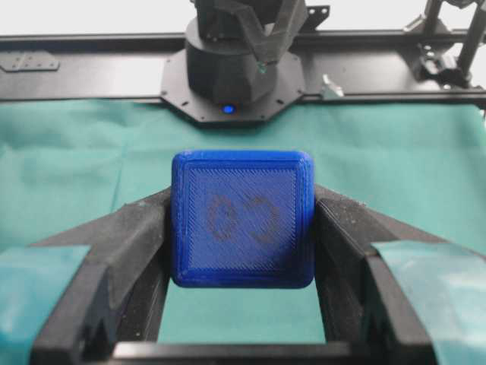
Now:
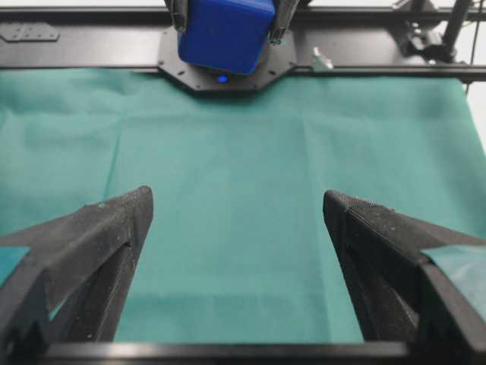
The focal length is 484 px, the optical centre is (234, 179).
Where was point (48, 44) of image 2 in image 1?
[48, 74]
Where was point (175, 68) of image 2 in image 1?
[178, 98]
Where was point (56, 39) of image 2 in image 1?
[56, 69]
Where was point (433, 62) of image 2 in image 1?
[448, 88]
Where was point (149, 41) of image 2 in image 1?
[151, 70]
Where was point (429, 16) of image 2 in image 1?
[442, 38]
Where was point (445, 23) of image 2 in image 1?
[459, 45]
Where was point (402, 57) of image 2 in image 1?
[415, 82]
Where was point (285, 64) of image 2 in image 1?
[294, 92]
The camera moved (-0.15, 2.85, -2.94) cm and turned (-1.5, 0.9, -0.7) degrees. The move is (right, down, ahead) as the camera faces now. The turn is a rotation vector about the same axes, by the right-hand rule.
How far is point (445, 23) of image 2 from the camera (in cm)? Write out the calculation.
In image 1: (459, 45)
Lens distortion: small
With the camera's turn undone = (459, 45) rotated by (1.5, -0.9, 0.7) degrees = (453, 35)
Parallax in y = 35 - 23 = 12 px
Pixels from centre = 35 - 179 = -144 px
Depth = (focal length · move down - pixels from centre · move ahead) / parallax = (484 · 2.85 - (-144) · (-2.94)) / 12 = (1379.4 - 423.36) / 12 = 956.04 / 12 = 79.7 cm
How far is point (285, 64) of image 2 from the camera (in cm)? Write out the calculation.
In image 1: (294, 92)
Lens distortion: small
With the camera's turn undone = (294, 92) rotated by (1.5, -0.9, 0.7) degrees = (288, 80)
Parallax in y = 80 - 64 = 16 px
Pixels from centre = 80 - 179 = -99 px
Depth = (focal length · move down - pixels from centre · move ahead) / parallax = (484 · 2.85 - (-99) · (-2.94)) / 16 = (1379.4 - 291.06) / 16 = 1088.34 / 16 = 68.0 cm
